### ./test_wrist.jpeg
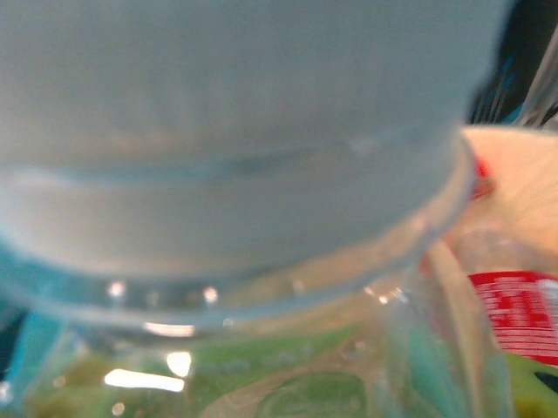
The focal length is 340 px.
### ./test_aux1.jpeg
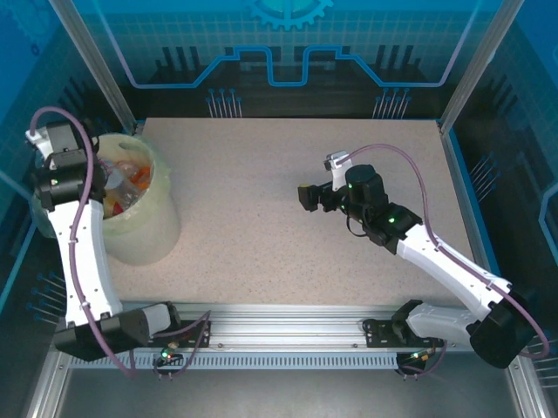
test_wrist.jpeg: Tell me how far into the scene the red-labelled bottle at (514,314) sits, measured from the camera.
approximately 0.136 metres
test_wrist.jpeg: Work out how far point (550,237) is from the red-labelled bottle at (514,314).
approximately 0.119 metres
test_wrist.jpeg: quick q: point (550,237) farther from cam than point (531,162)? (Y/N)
Y
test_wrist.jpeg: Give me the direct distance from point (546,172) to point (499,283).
approximately 0.087 metres
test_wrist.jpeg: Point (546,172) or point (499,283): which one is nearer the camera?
point (499,283)
